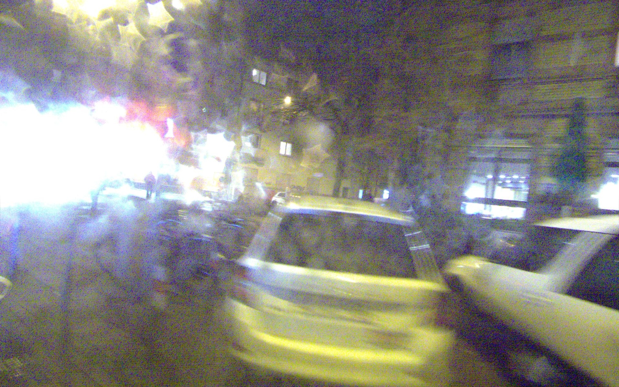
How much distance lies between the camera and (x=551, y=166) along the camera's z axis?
924cm

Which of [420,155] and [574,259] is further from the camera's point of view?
[420,155]

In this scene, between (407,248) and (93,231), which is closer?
(407,248)

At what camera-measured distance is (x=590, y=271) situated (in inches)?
90.9

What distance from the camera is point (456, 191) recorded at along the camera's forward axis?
10.4 metres

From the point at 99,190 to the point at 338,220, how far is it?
1073cm

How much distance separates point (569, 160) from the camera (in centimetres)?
729

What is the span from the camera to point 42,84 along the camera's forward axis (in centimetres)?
2316

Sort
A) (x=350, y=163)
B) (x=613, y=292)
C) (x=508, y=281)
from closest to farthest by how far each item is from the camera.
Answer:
1. (x=613, y=292)
2. (x=508, y=281)
3. (x=350, y=163)

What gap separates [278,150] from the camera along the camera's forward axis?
33.9 metres

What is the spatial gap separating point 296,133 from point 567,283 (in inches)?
1325

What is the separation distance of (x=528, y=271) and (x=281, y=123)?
655cm

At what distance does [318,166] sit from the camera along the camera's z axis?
3688 centimetres

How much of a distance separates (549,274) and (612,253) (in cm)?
46

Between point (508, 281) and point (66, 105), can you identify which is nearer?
point (508, 281)

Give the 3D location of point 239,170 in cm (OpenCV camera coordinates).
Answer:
(-716, -303, 3165)

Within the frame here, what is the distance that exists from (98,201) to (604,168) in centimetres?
1509

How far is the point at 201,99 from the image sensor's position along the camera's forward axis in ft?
9.94

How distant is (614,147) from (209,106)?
35.5 feet

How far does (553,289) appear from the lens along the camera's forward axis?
8.22ft

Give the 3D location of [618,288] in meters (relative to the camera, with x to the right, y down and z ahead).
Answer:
(2.09, 0.56, 2.16)

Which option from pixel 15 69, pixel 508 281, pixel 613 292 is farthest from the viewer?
pixel 15 69

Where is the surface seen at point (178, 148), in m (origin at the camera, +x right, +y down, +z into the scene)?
(-11.86, -4.58, 28.41)
